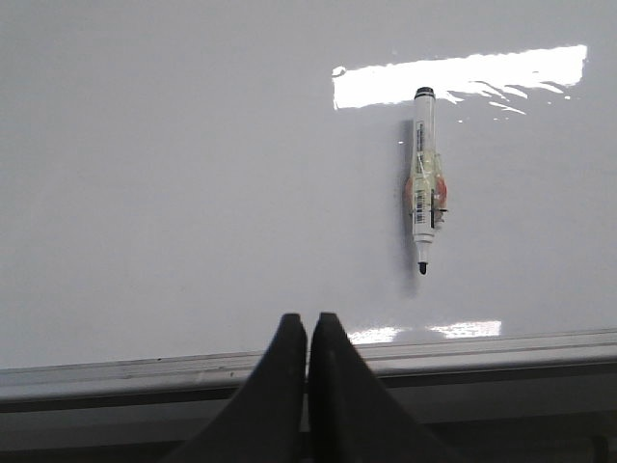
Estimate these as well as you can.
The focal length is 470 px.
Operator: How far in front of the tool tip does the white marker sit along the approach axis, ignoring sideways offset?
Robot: ~0.209 metres
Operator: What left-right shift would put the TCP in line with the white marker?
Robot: right 0.084 metres
